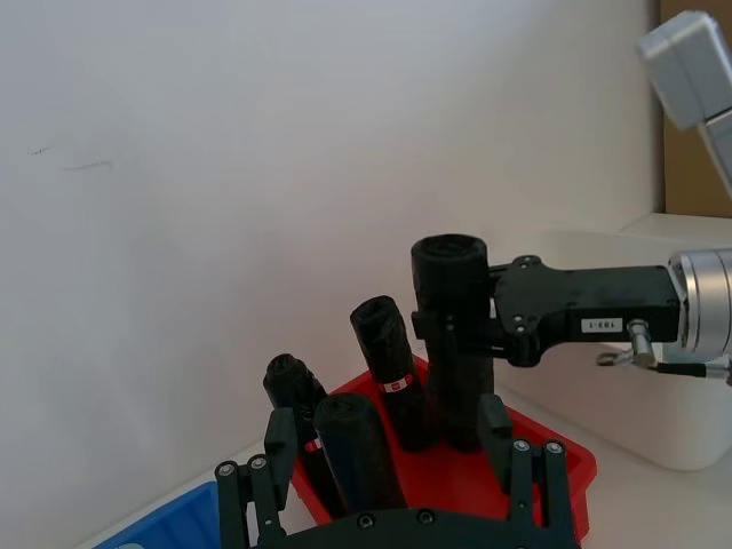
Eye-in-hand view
deeper of the point at (113, 517) and the point at (691, 156): point at (691, 156)
the point at (192, 18) observed depth (mm): 431
depth of the point at (263, 514) (mm): 141
the point at (337, 323)/the point at (687, 300) farther from lens: point at (337, 323)
the point at (337, 323) / the point at (192, 18) distance (mm): 361
the point at (74, 528) z distance from camera (mm): 449
3D dist the point at (113, 517) to the point at (687, 300) (mm): 547
